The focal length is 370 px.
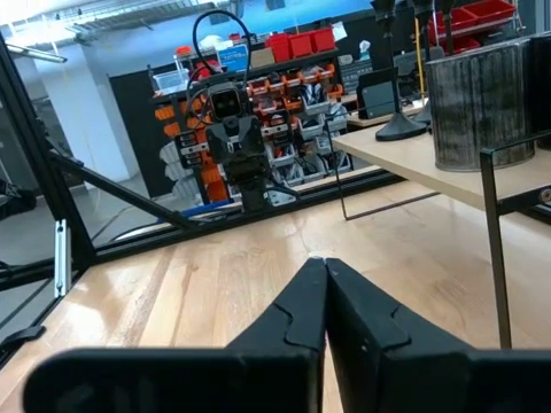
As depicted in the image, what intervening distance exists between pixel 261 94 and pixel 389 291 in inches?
81.00

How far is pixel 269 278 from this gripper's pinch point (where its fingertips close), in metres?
0.424

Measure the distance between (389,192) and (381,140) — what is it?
0.271m

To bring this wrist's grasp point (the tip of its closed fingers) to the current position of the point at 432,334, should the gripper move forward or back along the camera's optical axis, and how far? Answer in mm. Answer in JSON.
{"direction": "back", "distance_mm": 48}

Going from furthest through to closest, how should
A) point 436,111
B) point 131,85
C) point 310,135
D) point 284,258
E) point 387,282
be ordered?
point 131,85 → point 310,135 → point 284,258 → point 387,282 → point 436,111

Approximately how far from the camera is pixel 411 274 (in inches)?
17.37

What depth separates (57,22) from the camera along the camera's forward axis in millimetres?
4514

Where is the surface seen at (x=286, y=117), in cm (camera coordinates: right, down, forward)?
(7.1, -56.1, 234.3)

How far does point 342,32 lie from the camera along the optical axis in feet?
15.464

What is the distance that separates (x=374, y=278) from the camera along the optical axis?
0.454 meters

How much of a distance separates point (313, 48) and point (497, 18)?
365.9 centimetres

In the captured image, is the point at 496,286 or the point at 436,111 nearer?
the point at 496,286

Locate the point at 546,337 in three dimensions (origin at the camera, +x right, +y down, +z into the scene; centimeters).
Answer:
(22.7, 11.0, 29.9)

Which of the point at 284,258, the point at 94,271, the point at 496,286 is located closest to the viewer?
the point at 496,286

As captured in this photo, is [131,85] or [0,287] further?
[131,85]

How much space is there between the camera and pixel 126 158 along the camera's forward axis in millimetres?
4973

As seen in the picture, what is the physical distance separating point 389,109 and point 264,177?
178.1cm

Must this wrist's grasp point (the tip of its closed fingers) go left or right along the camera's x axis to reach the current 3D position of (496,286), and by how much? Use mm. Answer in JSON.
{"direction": "right", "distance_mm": 138}

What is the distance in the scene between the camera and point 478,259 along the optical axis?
0.433 metres

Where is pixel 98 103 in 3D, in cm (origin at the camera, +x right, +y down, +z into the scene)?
(-224.6, -130.3, 474.3)

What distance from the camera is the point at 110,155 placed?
4.900 meters

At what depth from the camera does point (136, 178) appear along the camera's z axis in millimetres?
5021

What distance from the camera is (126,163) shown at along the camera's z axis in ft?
16.338

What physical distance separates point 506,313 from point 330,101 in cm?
219.8

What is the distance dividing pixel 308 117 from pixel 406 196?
5.702 ft

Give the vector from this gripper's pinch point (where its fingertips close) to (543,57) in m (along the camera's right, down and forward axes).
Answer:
(0.186, -0.130, 0.159)

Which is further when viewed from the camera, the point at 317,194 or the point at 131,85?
the point at 131,85
